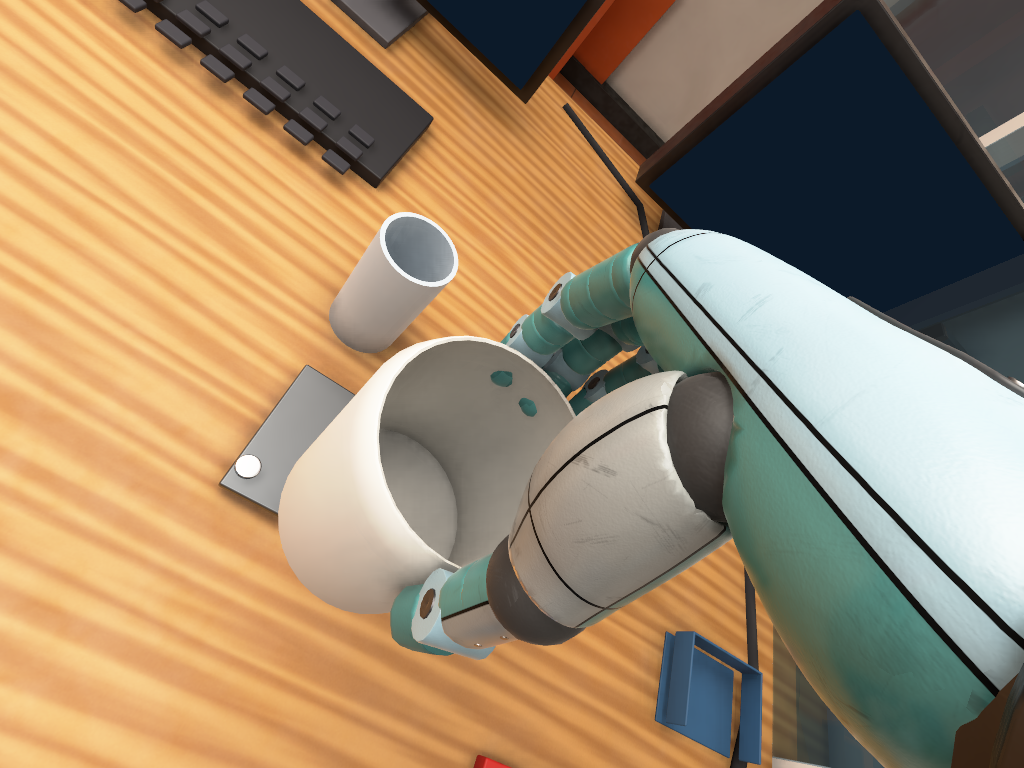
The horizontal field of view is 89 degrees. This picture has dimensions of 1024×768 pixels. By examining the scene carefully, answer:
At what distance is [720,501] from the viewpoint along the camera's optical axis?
83 mm

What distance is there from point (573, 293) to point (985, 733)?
0.14 m

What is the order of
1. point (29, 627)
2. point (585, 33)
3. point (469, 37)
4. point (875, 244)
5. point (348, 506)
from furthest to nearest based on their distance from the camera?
point (585, 33) → point (875, 244) → point (469, 37) → point (29, 627) → point (348, 506)

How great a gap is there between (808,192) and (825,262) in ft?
0.43

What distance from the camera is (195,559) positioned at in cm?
36.4

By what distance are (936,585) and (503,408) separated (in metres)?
0.19

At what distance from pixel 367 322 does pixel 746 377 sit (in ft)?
1.34

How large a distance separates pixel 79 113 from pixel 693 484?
570 millimetres

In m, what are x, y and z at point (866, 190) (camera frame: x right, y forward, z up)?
(0.493, 0.719, 0.269)

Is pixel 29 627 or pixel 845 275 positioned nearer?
pixel 29 627

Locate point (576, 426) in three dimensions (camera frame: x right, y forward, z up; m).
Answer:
(0.012, 0.100, -0.008)

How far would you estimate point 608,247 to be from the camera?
0.80 m

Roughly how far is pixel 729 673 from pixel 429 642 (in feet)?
2.03

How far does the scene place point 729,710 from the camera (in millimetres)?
595

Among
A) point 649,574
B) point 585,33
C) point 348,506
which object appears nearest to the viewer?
point 649,574

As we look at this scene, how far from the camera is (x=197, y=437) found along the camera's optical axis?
391 mm

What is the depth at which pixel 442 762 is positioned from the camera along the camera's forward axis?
1.335 ft

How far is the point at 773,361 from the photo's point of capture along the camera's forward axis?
79 mm

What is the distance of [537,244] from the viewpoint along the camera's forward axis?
0.71 metres

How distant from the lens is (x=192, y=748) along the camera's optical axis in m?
0.33

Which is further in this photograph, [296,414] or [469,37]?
[469,37]

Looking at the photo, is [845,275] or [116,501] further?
[845,275]

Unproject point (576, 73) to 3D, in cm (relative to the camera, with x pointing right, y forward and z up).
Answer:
(30.4, 243.8, 146.4)
